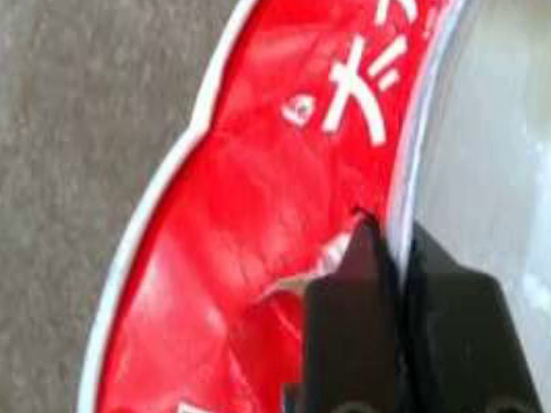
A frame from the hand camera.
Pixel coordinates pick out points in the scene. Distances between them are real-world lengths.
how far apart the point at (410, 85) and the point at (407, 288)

1.5 in

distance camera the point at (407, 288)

4.9 in

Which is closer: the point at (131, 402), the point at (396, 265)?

The point at (396, 265)

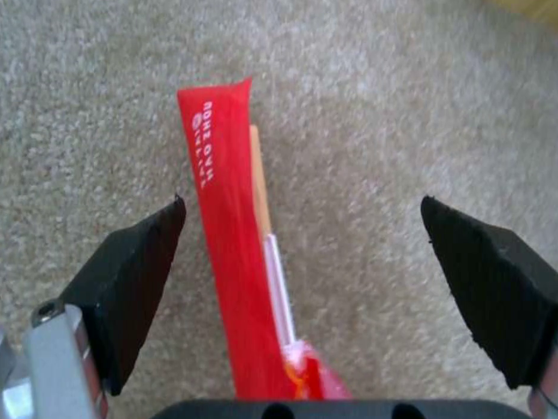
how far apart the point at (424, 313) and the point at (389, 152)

3.6 in

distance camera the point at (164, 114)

6.5 in

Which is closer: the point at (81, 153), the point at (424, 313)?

The point at (81, 153)

